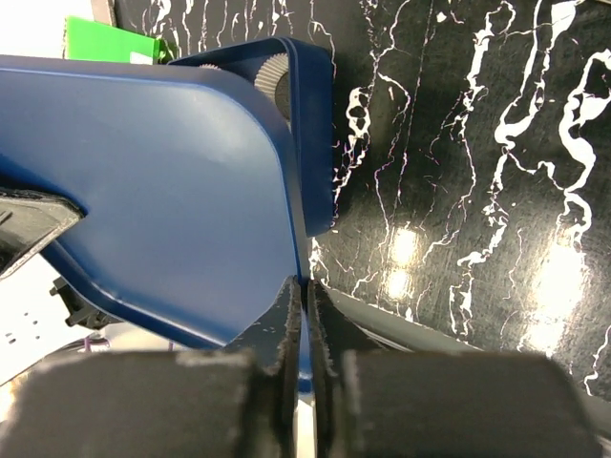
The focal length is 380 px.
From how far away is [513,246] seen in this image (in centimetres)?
28.5

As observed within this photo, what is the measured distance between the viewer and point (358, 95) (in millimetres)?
335

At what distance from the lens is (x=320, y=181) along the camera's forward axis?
1.159ft

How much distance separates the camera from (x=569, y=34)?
239mm

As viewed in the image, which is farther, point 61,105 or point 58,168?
point 58,168

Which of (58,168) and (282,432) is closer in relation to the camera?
(282,432)

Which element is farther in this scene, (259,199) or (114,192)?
(114,192)

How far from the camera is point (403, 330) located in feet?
1.182

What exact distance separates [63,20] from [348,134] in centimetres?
56.3

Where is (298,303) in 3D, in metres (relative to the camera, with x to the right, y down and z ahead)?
(-0.003, 0.021, 0.109)

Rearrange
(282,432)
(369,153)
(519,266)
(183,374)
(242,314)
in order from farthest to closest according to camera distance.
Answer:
(369,153), (519,266), (242,314), (282,432), (183,374)

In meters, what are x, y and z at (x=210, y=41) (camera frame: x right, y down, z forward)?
(-0.115, -0.223, 0.431)

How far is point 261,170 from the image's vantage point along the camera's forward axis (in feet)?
0.386

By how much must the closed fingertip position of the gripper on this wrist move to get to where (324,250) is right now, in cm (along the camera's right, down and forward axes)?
(1.7, -0.1, 24.7)

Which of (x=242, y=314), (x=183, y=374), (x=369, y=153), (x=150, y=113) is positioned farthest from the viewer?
(x=369, y=153)

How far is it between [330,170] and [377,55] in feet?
0.357

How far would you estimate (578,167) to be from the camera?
250mm

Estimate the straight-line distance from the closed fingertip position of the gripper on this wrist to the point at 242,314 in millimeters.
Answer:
67

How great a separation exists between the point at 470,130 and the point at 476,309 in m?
0.147

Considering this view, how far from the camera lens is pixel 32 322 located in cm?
44.8

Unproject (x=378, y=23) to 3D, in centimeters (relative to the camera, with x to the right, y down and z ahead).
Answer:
(5.8, -17.6, 31.0)

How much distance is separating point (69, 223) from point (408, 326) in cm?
29.0

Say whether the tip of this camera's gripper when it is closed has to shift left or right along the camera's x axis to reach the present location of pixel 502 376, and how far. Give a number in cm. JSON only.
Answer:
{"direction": "right", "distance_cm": 1.9}

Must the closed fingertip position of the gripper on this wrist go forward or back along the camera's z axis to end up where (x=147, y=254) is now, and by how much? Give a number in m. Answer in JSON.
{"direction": "forward", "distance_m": 0.054}

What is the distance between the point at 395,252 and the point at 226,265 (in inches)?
8.25

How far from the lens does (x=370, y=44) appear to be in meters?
0.318

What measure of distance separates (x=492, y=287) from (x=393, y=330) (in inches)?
4.18
